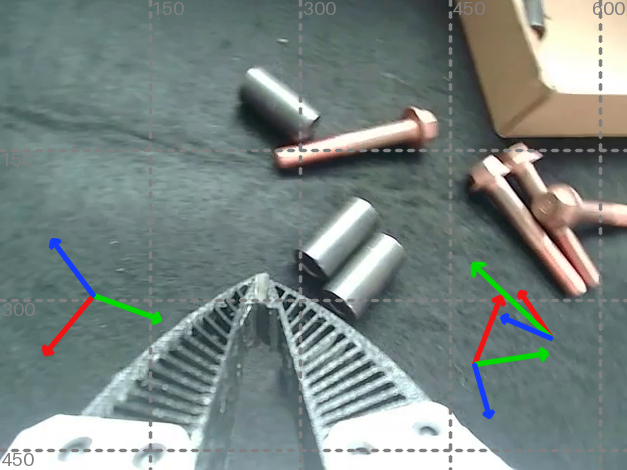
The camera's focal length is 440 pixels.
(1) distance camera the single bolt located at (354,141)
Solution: 7.4 in
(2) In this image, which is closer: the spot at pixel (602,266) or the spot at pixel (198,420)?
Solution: the spot at pixel (198,420)
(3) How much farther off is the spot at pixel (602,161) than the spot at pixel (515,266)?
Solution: 1.6 in
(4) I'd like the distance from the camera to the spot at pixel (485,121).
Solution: 8.8 in
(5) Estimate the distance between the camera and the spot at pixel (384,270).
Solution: 6.7 in
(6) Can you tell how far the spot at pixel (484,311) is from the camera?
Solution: 7.3 in
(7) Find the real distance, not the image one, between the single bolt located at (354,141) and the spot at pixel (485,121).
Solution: 3.2 in
